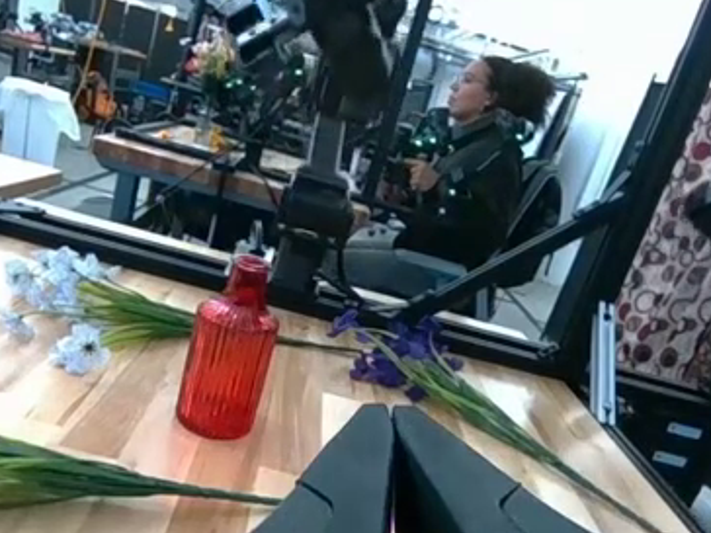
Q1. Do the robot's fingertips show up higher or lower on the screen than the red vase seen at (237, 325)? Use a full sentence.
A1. In the photo, the robot's fingertips appear lower than the red vase seen at (237, 325).

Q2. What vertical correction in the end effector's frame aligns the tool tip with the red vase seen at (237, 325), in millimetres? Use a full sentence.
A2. In gripper coordinates, the vertical correction needed to align with the red vase seen at (237, 325) is 92mm down.

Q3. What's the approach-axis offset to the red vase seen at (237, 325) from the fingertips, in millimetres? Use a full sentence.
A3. In the pointing direction, the distance still to close between the jaws and the red vase seen at (237, 325) is 313mm.

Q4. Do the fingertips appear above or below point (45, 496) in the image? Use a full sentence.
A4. The fingertips appear above point (45, 496) in the image.

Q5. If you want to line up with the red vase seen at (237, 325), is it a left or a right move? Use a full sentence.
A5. To bring the tool in line with the red vase seen at (237, 325), nudge it left.

